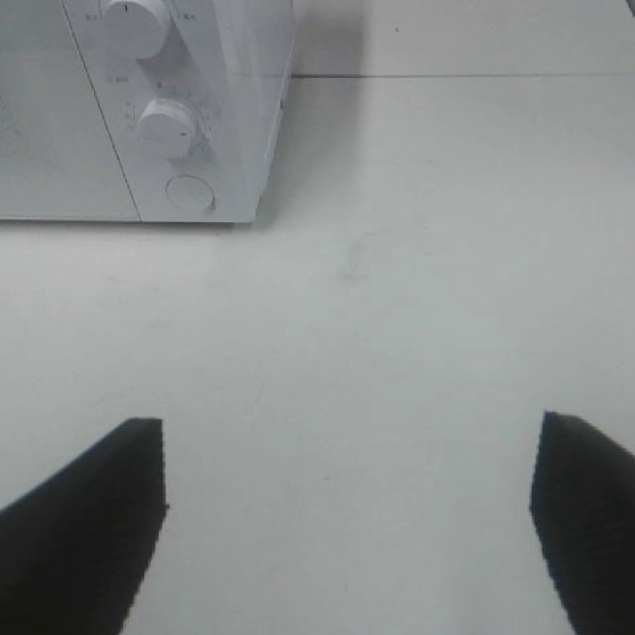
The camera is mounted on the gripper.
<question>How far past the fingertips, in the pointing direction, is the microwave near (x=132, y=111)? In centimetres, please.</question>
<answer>37.1 cm forward.</answer>
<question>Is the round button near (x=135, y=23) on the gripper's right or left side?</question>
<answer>That's left.</answer>
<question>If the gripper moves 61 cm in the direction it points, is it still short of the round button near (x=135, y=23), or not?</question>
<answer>no</answer>
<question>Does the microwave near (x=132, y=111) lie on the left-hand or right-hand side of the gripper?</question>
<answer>Looks like left.</answer>
